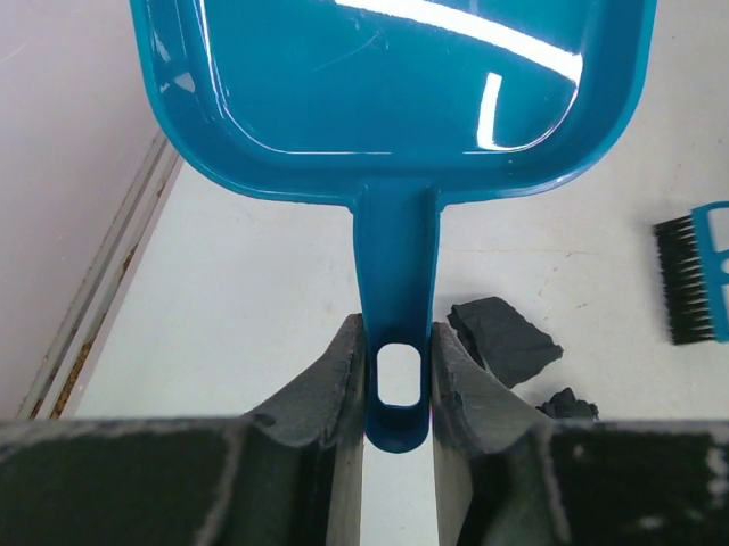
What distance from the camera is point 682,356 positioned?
350mm

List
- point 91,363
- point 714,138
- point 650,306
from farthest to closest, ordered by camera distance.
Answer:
point 714,138, point 91,363, point 650,306

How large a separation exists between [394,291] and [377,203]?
22 mm

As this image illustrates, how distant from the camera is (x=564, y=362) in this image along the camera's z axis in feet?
1.176

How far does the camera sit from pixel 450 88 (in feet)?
0.409

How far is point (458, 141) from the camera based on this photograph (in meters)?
0.128

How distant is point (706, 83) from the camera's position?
48.4cm

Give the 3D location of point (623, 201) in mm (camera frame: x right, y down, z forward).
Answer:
(236, -65, 423)

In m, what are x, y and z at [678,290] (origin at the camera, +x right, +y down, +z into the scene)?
(0.245, 0.014, 0.358)

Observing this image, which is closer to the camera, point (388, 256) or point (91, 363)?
point (388, 256)

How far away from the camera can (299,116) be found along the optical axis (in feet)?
0.428

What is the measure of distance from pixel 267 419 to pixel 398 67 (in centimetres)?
9.2

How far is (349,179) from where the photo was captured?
125 mm

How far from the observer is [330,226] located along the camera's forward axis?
1.446ft

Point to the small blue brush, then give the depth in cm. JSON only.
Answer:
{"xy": [722, 273], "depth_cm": 32.7}

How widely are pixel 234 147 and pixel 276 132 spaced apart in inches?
0.45

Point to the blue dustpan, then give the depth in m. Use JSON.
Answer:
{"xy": [392, 80], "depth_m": 0.126}

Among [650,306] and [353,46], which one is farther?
[650,306]

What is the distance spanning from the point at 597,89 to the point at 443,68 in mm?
39
